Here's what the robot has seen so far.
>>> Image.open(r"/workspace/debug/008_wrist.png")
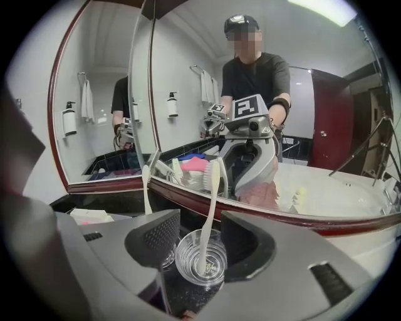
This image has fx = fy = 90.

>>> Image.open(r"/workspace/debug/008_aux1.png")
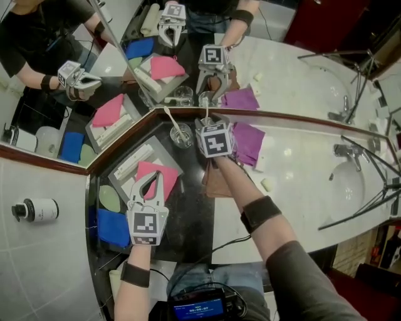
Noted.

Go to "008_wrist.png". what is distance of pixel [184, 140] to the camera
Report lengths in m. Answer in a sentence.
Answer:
The camera sees pixel [184, 140] at a depth of 0.775 meters.
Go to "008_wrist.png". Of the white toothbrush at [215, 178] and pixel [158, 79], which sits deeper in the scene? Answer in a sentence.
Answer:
For the white toothbrush at [215, 178] versus pixel [158, 79], the deeper object is pixel [158, 79].
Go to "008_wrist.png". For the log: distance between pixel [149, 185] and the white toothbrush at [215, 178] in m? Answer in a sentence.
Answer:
The distance from pixel [149, 185] to the white toothbrush at [215, 178] is 0.173 meters.
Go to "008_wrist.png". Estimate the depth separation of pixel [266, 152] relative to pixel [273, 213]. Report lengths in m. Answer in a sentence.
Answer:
Compared with pixel [273, 213], pixel [266, 152] is farther from the lens by 0.040 meters.
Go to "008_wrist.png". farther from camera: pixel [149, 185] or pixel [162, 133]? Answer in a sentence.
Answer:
Of the two, pixel [149, 185] and pixel [162, 133], the farther is pixel [162, 133].
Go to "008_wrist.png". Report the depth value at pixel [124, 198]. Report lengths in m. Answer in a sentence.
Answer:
Pixel [124, 198] sits 0.219 meters from the camera.
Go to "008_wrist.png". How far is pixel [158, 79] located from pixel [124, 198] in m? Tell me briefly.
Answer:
Straight-line distance, pixel [158, 79] to pixel [124, 198]: 0.664 meters.
